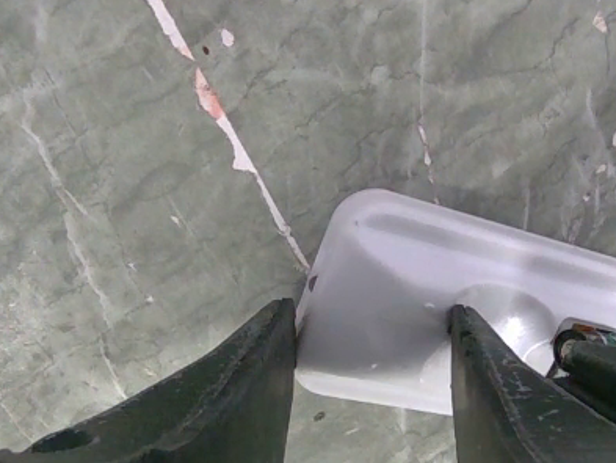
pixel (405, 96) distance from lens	6 in.
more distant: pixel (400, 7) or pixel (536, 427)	Pixel (400, 7).
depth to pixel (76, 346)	6 in.
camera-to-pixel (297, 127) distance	6 in.
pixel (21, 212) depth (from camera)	6 in.
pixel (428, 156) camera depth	6 in.
